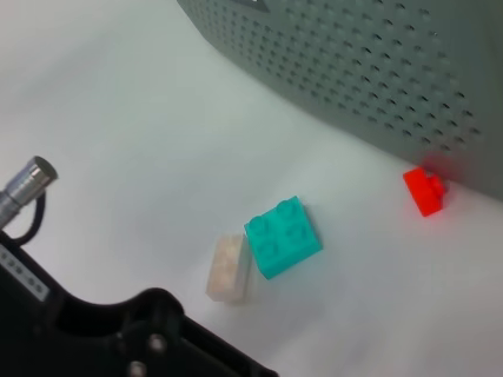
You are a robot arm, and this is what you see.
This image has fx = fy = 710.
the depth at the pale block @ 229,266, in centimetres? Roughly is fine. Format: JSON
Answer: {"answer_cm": 35}
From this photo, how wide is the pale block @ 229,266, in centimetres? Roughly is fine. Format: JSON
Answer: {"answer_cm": 2}
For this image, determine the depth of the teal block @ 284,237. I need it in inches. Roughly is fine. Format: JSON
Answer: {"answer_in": 14}
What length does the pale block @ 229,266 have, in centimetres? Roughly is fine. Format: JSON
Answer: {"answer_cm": 4}
